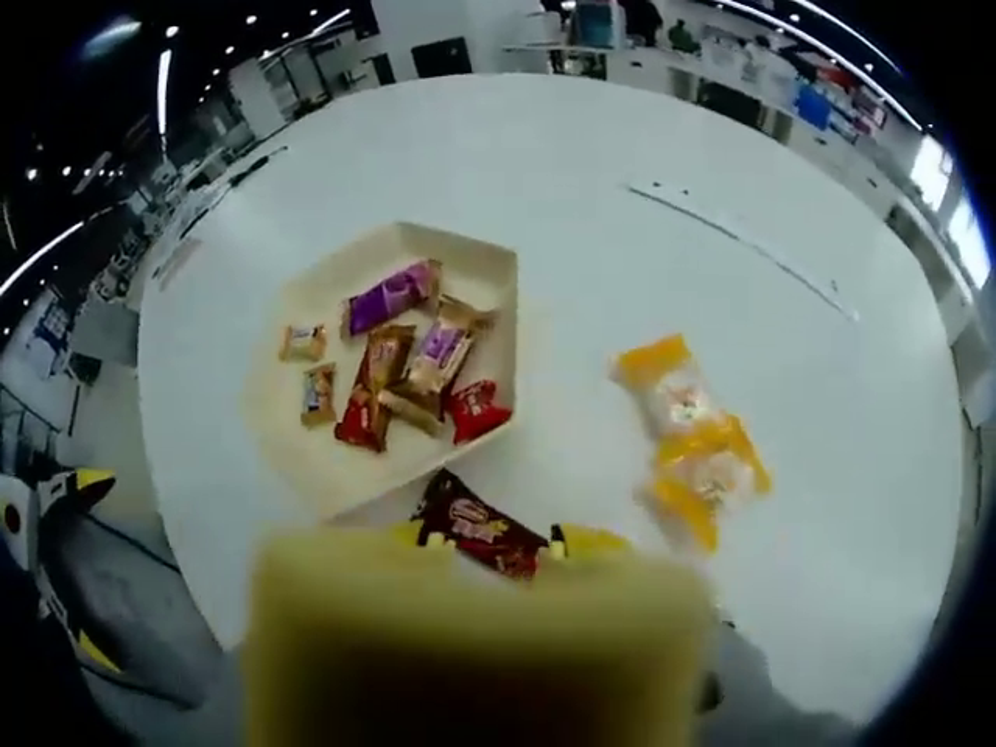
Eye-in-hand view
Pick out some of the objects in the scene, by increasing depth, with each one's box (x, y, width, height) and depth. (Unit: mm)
- yellow clear snack packet: [649, 416, 123, 136]; 137 mm
- brown wrapped candy bar: [412, 470, 136, 109]; 152 mm
- red snack packet: [447, 380, 65, 65]; 160 mm
- yellow clear snack packet: [615, 335, 112, 102]; 165 mm
- brown wrapped candy bar: [335, 325, 81, 128]; 173 mm
- brown wrapped candy bar: [378, 296, 114, 140]; 174 mm
- beige octagonal tray: [241, 223, 277, 295]; 176 mm
- brown wrapped candy bar: [300, 364, 36, 62]; 189 mm
- purple candy bar: [345, 260, 95, 76]; 208 mm
- brown wrapped candy bar: [279, 325, 48, 38]; 214 mm

